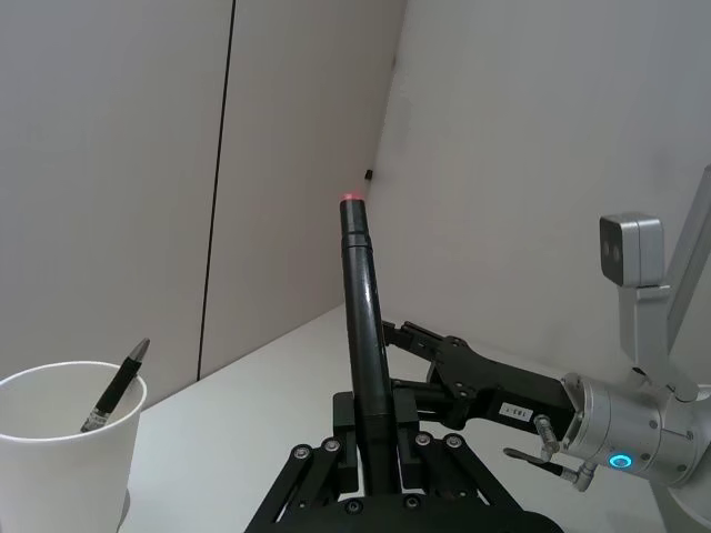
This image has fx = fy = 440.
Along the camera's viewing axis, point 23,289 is 310 millimetres out.
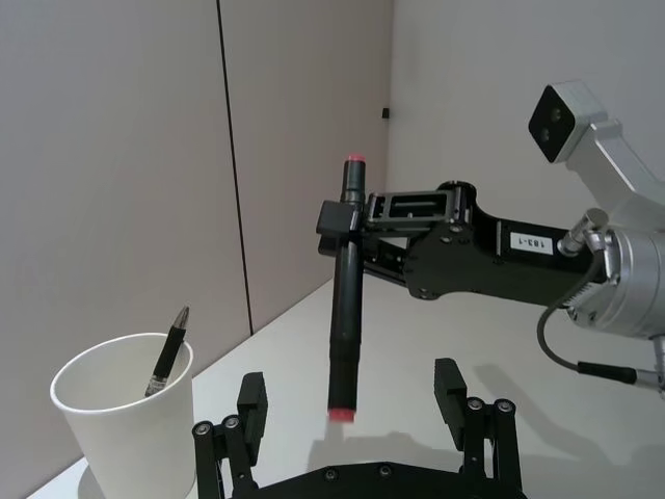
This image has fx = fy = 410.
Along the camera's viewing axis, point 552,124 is 285 millimetres out.
